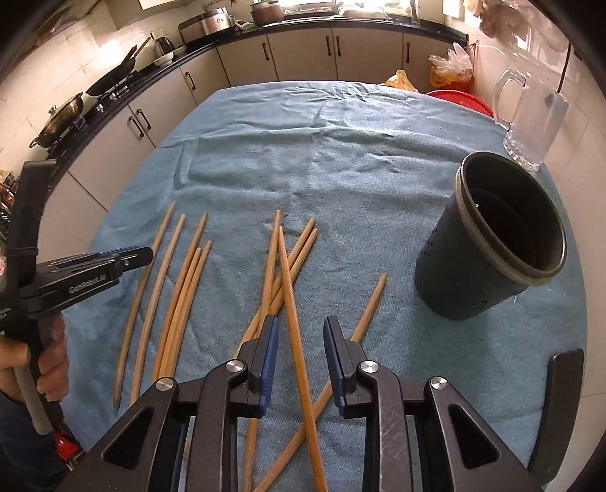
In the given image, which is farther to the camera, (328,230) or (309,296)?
(328,230)

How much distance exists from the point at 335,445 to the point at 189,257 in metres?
0.20

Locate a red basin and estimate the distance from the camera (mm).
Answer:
[461,100], 487 mm

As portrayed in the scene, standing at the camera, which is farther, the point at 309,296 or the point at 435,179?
the point at 435,179

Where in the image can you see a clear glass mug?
(530, 117)

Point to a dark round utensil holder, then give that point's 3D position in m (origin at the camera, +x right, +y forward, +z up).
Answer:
(489, 242), at (0.083, 0.076, 0.009)

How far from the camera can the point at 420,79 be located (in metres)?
0.82

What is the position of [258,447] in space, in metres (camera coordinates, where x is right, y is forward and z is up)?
(-0.030, 0.128, -0.136)

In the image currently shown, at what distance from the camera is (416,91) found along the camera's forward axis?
522 mm

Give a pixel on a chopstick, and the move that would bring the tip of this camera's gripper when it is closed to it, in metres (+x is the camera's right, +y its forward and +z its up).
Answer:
[289,289], offset (-0.008, 0.043, 0.016)

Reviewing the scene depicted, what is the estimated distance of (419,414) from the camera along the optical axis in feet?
0.21

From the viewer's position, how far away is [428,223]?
189mm

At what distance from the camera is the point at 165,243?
8.74 inches

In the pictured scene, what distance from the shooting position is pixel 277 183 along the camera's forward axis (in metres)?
0.23

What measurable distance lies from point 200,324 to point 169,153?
0.961ft

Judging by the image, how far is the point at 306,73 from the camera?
40.47 inches

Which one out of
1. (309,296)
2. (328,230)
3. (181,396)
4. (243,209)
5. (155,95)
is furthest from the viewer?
(155,95)

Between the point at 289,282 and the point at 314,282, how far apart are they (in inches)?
0.78

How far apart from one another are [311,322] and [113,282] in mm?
155

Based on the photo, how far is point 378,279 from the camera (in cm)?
17.4

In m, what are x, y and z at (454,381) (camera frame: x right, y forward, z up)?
(0.117, 0.128, -0.090)
